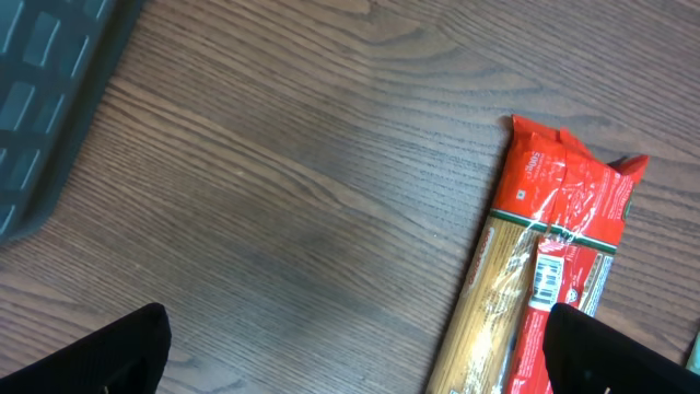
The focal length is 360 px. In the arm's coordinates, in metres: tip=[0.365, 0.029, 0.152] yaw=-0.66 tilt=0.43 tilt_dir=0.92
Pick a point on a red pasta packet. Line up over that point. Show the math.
Red pasta packet: at (572, 200)
Going straight down, the gripper lands at: (350, 240)
Error right in the image ≈ 0.135 m
Error up in the image ≈ 0.031 m
Image right, in the arm's axes = (cos(yaw), sin(yaw)) = (cos(-0.66), sin(-0.66)) = (0.790, -0.613)
Image up, in the arm's axes = (-sin(yaw), cos(yaw)) = (0.613, 0.790)
Move = error right * image right + error up * image up = 0.135 * (0.790, -0.613) + 0.031 * (0.613, 0.790) = (0.126, -0.058) m
Target = tip + move = (0.365, 0.029) + (0.126, -0.058) = (0.491, -0.029) m
Length of the move = sqrt(0.126^2 + (-0.058)^2) = 0.139 m
Lined up to begin with (within 0.02 m)? 0.139 >= 0.02, so no
